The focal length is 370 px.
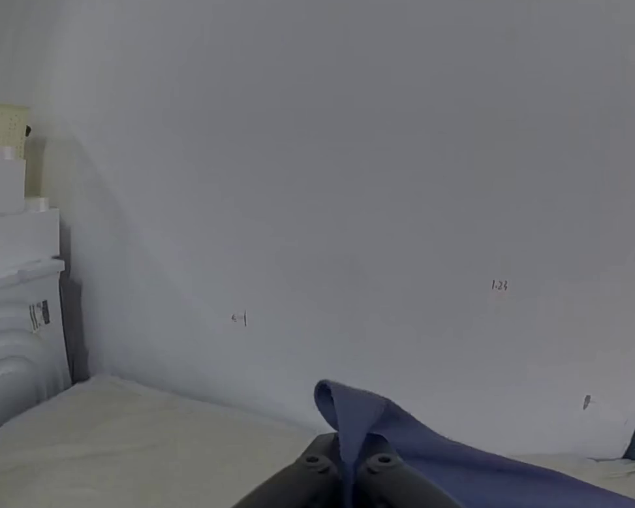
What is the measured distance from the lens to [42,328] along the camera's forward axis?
3.065 ft

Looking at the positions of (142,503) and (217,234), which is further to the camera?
(217,234)

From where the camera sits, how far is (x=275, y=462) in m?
0.770

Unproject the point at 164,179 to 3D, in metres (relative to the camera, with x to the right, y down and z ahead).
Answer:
(-0.439, -0.213, 0.994)

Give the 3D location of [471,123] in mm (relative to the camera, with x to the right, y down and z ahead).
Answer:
(354, -312, 783)

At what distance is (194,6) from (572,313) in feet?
4.403

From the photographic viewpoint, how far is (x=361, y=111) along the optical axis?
2.763 ft

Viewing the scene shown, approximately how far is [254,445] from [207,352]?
31.9 centimetres

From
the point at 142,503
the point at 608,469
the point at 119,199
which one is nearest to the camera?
the point at 142,503

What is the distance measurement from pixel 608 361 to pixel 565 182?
0.499 m

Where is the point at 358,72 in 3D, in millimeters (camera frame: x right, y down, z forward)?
(93, -443, 830)

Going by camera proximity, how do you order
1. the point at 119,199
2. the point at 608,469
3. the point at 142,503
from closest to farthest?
the point at 142,503, the point at 608,469, the point at 119,199

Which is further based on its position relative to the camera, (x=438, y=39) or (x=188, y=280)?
(x=188, y=280)

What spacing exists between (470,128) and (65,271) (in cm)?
135.7

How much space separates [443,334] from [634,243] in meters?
0.567

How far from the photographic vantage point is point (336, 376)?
938 millimetres

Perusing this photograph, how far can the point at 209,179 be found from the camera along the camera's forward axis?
95.8 centimetres

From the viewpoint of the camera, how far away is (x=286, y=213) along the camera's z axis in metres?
0.917

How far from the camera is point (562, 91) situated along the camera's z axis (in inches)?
28.13

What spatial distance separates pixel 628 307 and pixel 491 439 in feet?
1.713

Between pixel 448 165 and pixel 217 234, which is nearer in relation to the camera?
pixel 448 165

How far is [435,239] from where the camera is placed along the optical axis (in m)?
0.838

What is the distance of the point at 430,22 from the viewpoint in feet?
2.529
